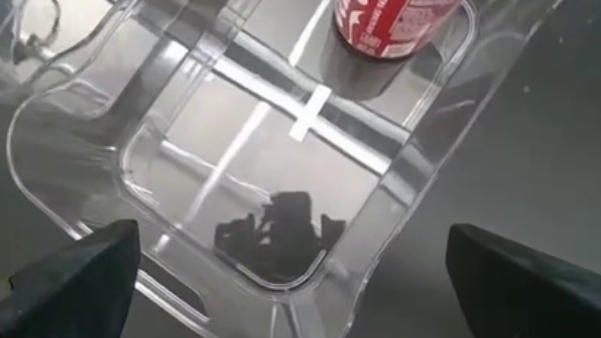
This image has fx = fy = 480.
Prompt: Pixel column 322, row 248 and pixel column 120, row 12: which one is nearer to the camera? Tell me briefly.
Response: Pixel column 120, row 12, I think.

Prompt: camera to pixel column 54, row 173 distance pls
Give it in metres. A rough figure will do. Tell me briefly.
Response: Approximately 0.22m.

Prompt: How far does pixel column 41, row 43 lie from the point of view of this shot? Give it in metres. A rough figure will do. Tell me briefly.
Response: The camera is 0.31m from pixel column 41, row 43.

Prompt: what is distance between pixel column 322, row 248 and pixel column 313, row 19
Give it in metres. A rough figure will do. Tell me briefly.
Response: It's about 0.15m.

